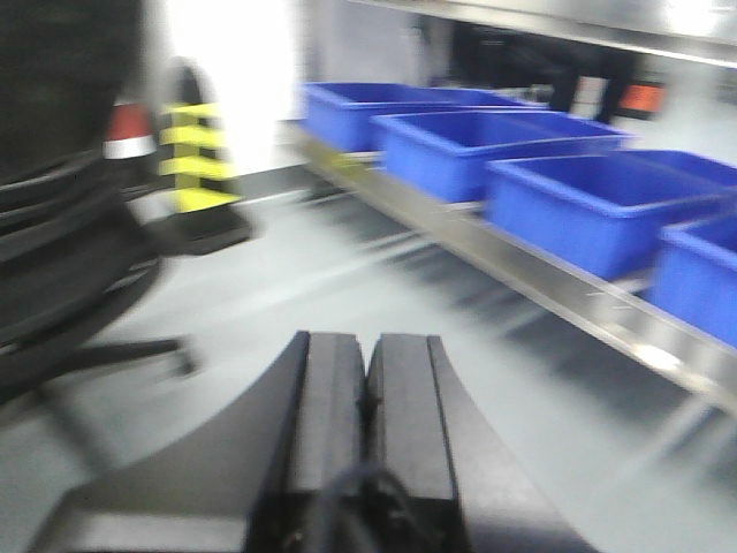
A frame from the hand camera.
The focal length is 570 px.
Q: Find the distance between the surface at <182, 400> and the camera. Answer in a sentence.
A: The surface at <182, 400> appears at a camera distance of 140 centimetres.
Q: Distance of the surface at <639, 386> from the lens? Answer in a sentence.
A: The range from the camera to the surface at <639, 386> is 150 centimetres.
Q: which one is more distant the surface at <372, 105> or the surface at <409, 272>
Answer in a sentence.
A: Seen from the camera, of the surface at <372, 105> and the surface at <409, 272> the further one is the surface at <409, 272>.
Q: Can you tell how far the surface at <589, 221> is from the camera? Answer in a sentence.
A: The surface at <589, 221> is at a depth of 113 centimetres.
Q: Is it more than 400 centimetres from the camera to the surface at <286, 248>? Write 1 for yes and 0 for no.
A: 0
